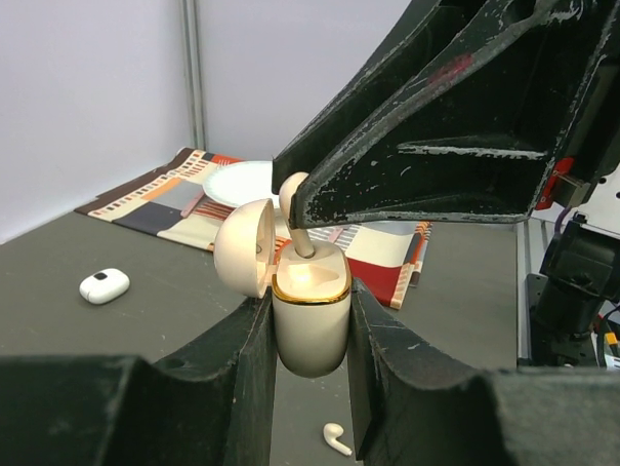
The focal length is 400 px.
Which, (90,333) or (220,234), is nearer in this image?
(220,234)

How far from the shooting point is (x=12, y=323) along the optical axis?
0.450m

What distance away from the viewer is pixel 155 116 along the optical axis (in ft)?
2.733

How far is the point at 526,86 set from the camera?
125mm

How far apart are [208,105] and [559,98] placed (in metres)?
0.906

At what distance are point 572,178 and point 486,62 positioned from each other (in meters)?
0.055

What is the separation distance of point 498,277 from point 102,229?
61.4 cm

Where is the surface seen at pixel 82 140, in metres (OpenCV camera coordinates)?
(-0.397, -0.162, 0.693)

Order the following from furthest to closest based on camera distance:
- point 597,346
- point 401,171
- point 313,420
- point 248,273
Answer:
point 597,346 > point 313,420 > point 401,171 > point 248,273

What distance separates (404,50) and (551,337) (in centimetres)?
47.0

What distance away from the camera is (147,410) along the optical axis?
4.1 centimetres

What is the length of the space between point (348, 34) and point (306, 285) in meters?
0.730

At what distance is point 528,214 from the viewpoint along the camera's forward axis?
13.6cm

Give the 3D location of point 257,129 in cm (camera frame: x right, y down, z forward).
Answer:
(-11.7, -23.1, 90.1)

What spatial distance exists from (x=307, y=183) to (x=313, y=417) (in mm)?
319

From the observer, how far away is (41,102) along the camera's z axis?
612 mm

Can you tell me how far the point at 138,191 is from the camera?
749mm

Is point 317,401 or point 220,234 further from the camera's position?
point 317,401

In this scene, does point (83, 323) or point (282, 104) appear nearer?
point (83, 323)

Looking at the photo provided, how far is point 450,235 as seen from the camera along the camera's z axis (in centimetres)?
68.7

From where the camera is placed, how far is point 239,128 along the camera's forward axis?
36.25 inches

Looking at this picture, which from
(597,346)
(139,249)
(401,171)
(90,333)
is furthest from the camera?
(139,249)

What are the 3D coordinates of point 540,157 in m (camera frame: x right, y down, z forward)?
(0.073, -0.024, 0.126)
